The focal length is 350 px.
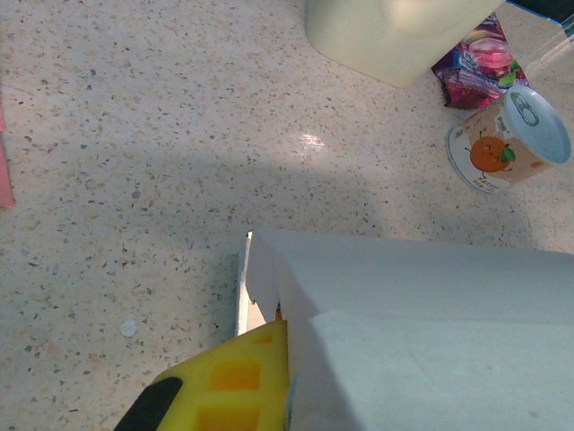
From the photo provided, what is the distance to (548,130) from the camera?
290 millimetres

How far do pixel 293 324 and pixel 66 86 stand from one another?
207 millimetres

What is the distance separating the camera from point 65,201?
0.586 ft

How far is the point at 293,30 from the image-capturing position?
0.300m

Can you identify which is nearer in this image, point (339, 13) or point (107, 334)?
point (107, 334)

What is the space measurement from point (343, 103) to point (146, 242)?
0.633 ft

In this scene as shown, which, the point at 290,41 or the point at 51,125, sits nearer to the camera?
the point at 51,125

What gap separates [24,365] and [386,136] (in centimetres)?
27.9

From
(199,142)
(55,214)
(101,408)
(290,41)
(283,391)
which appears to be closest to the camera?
(283,391)

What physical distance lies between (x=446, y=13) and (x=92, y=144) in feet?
0.850

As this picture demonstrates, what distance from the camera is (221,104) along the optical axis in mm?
241

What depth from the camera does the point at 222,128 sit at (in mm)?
234

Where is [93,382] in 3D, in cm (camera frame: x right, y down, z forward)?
(-8.7, 7.5, 15.6)

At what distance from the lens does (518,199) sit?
343 mm

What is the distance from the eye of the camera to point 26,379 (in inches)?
5.79

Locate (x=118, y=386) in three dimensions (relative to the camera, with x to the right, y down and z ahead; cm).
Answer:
(-7.7, 7.9, 15.9)

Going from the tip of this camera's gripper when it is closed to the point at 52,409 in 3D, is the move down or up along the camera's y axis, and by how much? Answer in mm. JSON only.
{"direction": "down", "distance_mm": 48}

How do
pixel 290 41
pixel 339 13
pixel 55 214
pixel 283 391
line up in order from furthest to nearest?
pixel 290 41 > pixel 339 13 > pixel 55 214 > pixel 283 391

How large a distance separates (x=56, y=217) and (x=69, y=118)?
6.0 cm

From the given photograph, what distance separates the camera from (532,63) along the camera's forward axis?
478 mm

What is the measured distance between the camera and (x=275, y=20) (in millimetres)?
296

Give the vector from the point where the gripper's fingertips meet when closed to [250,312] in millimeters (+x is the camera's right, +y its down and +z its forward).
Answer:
(-21, 18, 96)

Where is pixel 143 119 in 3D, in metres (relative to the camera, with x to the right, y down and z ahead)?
(-0.088, -0.058, 0.213)

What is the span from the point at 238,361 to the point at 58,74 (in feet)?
0.697

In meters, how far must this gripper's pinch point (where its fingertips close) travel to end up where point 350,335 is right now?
0.047

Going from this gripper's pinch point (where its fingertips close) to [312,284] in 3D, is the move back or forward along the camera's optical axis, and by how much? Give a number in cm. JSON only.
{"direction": "back", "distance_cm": 2.2}

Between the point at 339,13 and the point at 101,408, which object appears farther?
the point at 339,13
